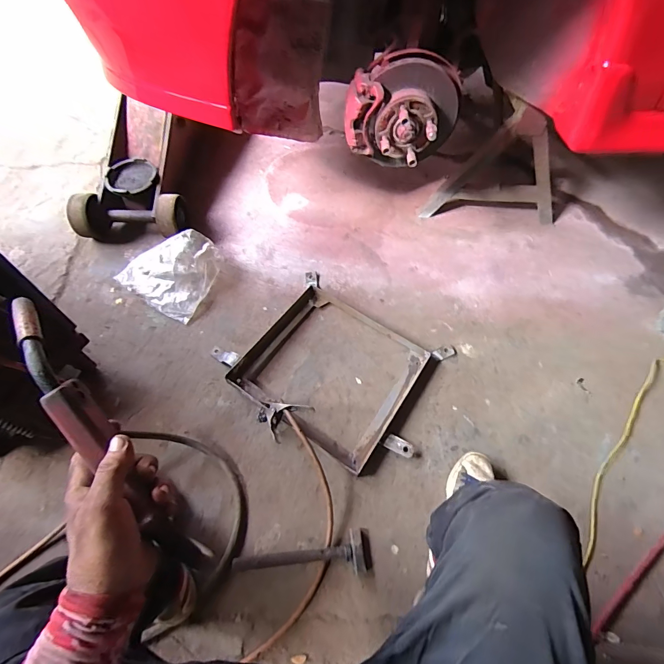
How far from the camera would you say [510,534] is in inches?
13.77

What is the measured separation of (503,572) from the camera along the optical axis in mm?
340

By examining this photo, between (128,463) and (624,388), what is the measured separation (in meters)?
1.15

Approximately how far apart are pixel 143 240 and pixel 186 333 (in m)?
0.49

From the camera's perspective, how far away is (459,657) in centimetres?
34.6

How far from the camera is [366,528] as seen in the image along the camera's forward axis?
30.99 inches

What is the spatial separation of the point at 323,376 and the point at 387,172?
2.856ft

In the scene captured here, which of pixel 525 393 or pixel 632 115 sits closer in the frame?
pixel 632 115

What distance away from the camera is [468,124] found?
172.7 cm

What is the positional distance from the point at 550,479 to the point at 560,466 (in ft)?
0.16

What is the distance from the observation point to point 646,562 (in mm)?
755

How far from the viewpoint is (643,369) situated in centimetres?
100.0

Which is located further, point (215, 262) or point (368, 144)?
point (215, 262)

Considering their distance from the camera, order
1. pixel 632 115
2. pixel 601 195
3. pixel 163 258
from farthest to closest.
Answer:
1. pixel 601 195
2. pixel 163 258
3. pixel 632 115

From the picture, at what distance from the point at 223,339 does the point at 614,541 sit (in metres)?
1.04

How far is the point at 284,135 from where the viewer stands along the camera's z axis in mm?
921

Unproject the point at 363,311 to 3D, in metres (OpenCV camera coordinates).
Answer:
(0.093, -0.060, 1.074)

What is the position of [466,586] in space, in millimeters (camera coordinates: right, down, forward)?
(130, 247, 356)

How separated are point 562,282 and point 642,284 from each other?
0.24m

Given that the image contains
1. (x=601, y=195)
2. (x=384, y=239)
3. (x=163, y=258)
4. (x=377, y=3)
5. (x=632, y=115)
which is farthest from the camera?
(x=601, y=195)

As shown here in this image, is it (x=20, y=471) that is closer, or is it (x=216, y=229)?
(x=20, y=471)

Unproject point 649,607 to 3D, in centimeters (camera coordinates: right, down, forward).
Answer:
(62.5, 54.2, 72.2)

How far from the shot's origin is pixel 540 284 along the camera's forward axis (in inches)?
45.69
